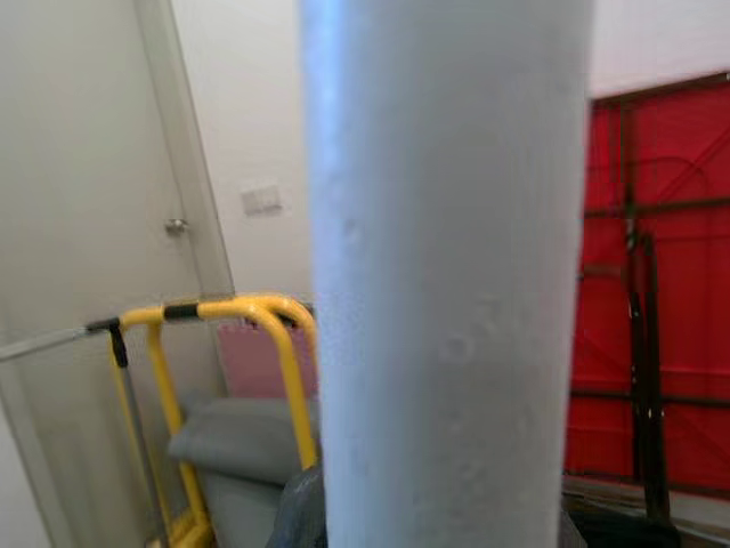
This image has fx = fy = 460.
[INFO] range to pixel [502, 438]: 4.8 cm.
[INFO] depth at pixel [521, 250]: 4.5 cm.
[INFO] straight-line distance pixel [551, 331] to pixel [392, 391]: 1.8 cm.
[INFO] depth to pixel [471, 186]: 4.3 cm.
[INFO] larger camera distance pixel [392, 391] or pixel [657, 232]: Pixel [657, 232].
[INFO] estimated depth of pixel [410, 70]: 4.2 cm.
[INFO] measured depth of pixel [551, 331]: 4.9 cm.
